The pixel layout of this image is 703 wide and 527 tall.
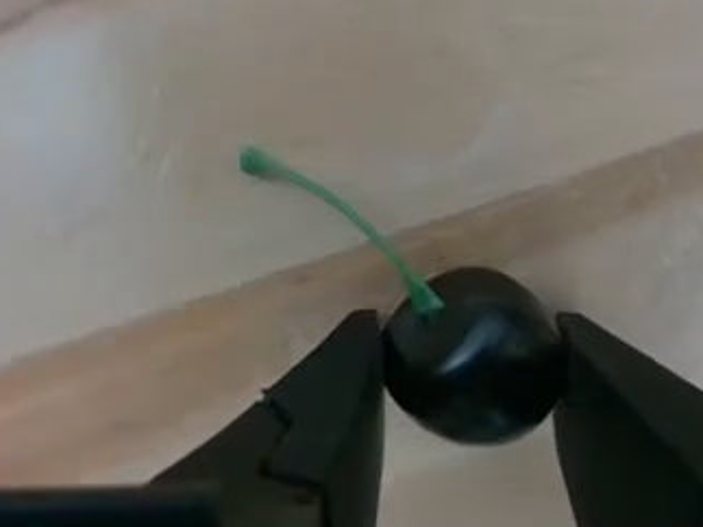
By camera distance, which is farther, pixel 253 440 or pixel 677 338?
pixel 677 338

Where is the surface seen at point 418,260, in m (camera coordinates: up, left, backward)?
(0.001, -0.011, -0.110)

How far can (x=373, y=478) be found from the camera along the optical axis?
0.095m

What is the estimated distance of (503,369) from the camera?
9.1 cm

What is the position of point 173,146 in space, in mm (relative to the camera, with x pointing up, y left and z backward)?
(17, 26, -104)

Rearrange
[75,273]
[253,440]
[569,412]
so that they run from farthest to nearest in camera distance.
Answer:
[75,273] → [569,412] → [253,440]

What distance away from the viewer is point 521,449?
0.429ft

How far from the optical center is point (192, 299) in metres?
0.119

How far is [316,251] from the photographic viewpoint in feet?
0.365

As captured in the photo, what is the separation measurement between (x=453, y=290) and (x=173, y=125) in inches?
1.82

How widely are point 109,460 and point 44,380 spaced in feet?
0.071

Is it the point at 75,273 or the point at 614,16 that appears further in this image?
the point at 75,273

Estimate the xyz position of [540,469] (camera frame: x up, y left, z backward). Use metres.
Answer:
(-0.039, -0.036, -0.133)

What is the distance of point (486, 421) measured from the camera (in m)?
0.094

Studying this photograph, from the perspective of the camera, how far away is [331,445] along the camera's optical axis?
0.068 metres

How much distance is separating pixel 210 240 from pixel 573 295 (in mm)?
58

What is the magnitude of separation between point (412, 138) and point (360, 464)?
0.045 meters

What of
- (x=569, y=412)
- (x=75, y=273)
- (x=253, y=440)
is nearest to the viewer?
(x=253, y=440)

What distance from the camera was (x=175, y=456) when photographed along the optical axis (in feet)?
0.459

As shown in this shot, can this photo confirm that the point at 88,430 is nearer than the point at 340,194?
No

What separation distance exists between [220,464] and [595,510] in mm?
48

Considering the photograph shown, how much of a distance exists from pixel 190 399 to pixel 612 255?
7.8 centimetres

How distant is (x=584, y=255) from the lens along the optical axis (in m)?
0.107
